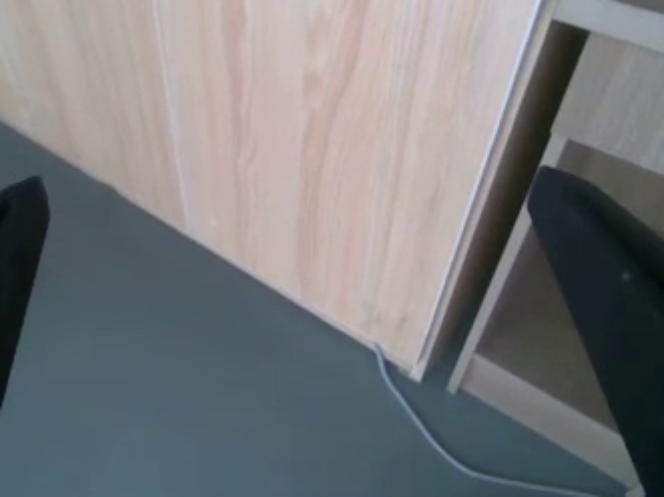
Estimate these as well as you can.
Need the closer of pixel 11,169 and pixel 444,459 to the camera.
A: pixel 444,459 B: pixel 11,169
A: pixel 444,459
Judging by depth only, is pixel 394,405 nearer to the viewer than pixel 496,99?
A: Yes B: No
B: No
Range to pixel 480,231?
A: 30.2 inches B: 18.4 inches C: 11.2 inches
A: 30.2 inches
how far between pixel 195,261 and pixel 11,169
A: 16.2 inches B: 4.1 inches C: 2.1 inches D: 8.2 inches
A: 16.2 inches
How far are pixel 394,405 and pixel 496,99 from each other?
A: 21.3 inches B: 45.5 inches
A: 21.3 inches
What is the depth value of pixel 546,489?
A: 4.9 inches B: 9.7 inches C: 19.3 inches D: 38.4 inches
D: 38.4 inches
i need the depth for pixel 195,261
A: 12.7 inches B: 43.3 inches C: 28.8 inches D: 19.1 inches
B: 43.3 inches
